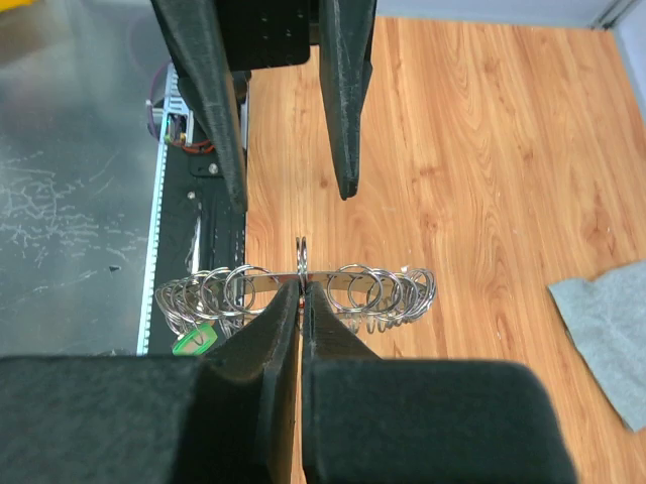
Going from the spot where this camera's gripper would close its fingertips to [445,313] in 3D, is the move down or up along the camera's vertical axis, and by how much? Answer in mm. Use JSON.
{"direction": "down", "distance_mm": 84}

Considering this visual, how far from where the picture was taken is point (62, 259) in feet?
1.689

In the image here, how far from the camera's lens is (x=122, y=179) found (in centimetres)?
56.1

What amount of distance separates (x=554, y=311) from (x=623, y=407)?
145 mm

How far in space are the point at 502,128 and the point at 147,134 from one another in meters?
0.577

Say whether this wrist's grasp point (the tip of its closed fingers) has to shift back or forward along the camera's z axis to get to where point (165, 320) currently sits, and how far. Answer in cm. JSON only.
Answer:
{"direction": "forward", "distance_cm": 35.6}

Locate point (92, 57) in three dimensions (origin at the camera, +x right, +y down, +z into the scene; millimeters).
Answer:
(-366, -292, 624)

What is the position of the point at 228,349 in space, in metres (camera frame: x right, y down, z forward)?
(-0.019, 0.023, 0.083)

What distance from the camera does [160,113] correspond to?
0.604 meters

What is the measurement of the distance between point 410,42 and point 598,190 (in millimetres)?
410

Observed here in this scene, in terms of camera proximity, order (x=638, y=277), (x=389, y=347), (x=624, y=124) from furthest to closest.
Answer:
(x=624, y=124) > (x=638, y=277) > (x=389, y=347)

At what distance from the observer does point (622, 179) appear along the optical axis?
659 millimetres

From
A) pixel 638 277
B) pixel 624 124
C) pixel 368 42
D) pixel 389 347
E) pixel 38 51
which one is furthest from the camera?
pixel 624 124

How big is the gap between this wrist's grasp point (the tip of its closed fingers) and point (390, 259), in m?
0.432

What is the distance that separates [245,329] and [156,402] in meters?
0.066

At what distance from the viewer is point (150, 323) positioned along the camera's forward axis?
502mm

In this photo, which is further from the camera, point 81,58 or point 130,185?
point 81,58

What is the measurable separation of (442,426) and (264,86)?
2.212ft

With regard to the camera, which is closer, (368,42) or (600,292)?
(368,42)

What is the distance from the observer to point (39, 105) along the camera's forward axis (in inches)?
23.05

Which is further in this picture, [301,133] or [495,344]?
[301,133]

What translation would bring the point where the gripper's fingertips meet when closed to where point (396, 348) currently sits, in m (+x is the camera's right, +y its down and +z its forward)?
(0.109, 0.127, 0.378)

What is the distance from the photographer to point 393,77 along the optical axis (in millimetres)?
676

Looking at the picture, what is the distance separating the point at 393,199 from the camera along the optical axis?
1.967 feet

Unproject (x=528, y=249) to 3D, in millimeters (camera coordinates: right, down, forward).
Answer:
(318, 15, 596)

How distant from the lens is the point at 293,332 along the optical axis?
0.099 metres

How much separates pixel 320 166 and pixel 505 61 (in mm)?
420
